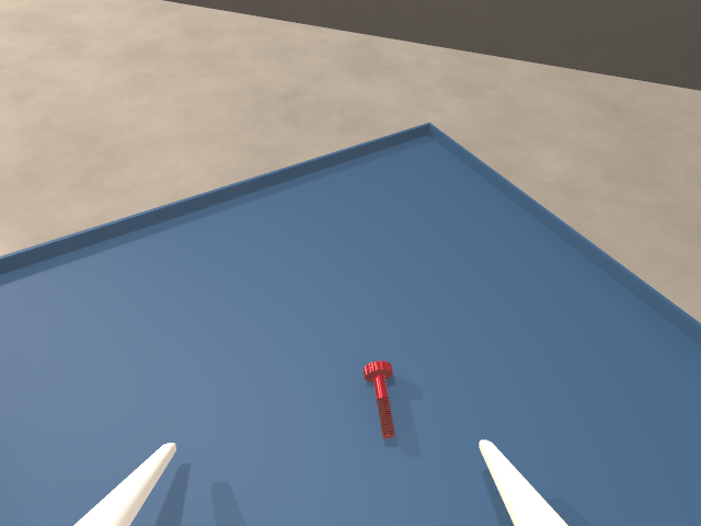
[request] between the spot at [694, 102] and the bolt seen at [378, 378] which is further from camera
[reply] spot at [694, 102]
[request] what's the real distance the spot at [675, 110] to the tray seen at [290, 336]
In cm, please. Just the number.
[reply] 39.0
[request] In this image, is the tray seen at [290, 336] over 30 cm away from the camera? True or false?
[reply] False
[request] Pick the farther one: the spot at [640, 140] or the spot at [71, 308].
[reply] spot at [640, 140]
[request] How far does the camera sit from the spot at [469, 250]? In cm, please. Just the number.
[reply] 21.5
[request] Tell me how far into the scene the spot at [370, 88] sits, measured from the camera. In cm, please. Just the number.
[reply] 34.1
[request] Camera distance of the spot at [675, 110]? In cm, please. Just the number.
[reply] 34.0
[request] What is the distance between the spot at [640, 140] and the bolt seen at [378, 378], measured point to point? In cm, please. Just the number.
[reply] 29.8
